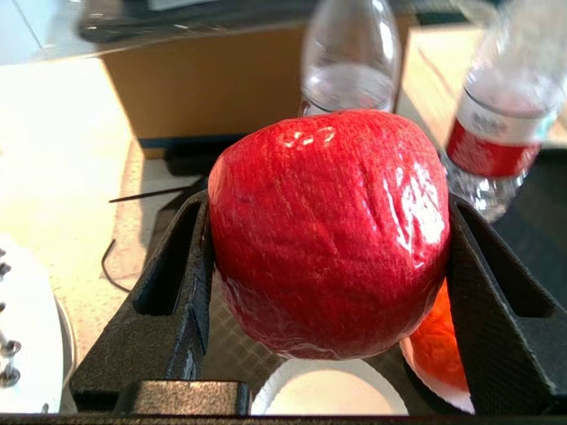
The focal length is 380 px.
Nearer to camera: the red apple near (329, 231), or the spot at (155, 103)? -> the red apple near (329, 231)
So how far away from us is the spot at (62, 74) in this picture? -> 21.3 in
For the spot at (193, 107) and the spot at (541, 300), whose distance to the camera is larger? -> the spot at (193, 107)
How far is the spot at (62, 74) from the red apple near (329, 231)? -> 23.4 in
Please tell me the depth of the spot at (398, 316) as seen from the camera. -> 3.4 in
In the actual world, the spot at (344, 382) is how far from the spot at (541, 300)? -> 7.6 in
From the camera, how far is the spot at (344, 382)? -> 9.7 in
